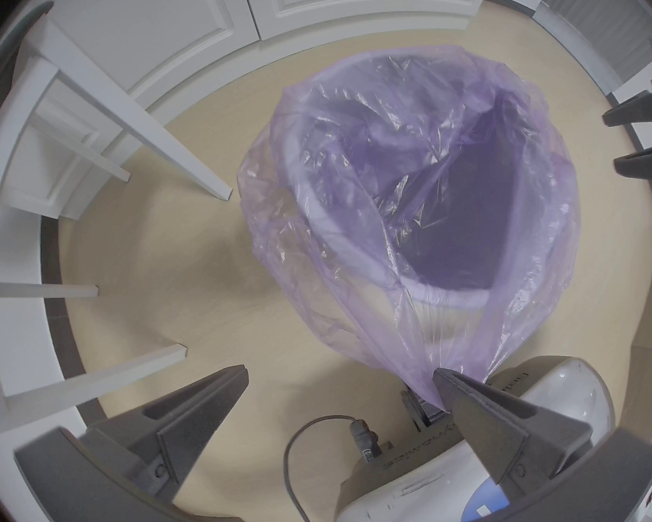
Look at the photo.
- How far is the point at column 165, row 257 from me, looking through this camera? I need it in cm. Round it. Write numbers in words.
- Thirty-eight centimetres.
- So how far away from us is the point at column 183, row 275 in this picture? I need it in cm. Round it. Write numbers in words.
- Thirty-seven centimetres.
- Is the point at column 172, row 173 or the point at column 311, row 404 the nearer one?
- The point at column 311, row 404.
- From where this photo was taken, how far away is the point at column 246, row 239? I need it in cm. Round it. Write numbers in words.
- Thirty-seven centimetres.
- I need to know if the point at column 247, row 124 is closer than 20 centimetres to the camera. Yes or no?
- No.
- In this picture, how far from the camera is the point at column 406, row 452? I need it in cm. Round it. Write numbers in words.
- Fifteen centimetres.
- What distance is there between the point at column 165, row 257 and the point at column 172, row 173? I need it in cm. Round it. Write numbers in words.
- Twenty centimetres.
